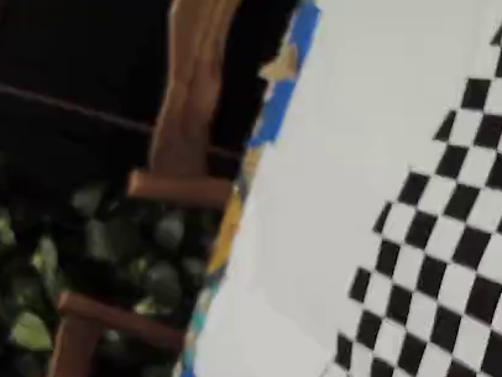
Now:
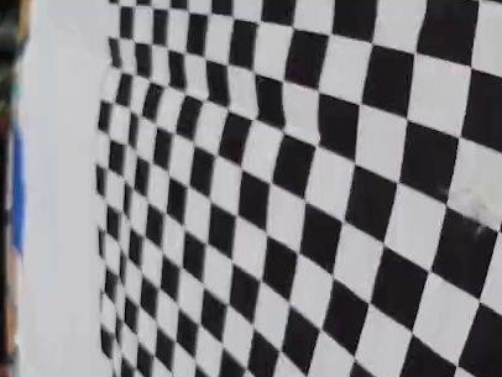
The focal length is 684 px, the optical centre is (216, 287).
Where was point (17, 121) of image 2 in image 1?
[192, 357]
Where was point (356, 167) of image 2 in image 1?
out of view
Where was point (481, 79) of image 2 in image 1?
out of view
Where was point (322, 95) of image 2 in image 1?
out of view
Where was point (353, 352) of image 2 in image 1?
out of view
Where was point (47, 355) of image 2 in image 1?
out of view
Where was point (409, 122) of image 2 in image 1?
out of view
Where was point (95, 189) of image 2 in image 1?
out of view
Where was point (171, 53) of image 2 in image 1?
out of view
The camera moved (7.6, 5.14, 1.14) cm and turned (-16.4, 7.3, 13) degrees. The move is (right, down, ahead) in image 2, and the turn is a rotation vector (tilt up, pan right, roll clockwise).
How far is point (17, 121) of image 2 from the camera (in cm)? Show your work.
Same point in image 1: (192, 357)
Lens distortion: too large to triangulate
Depth by eye ≈ 55.8 cm
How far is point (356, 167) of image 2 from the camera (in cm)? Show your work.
Same point in image 1: out of view, so can't triangulate
Depth by eye ≈ 20.7 cm
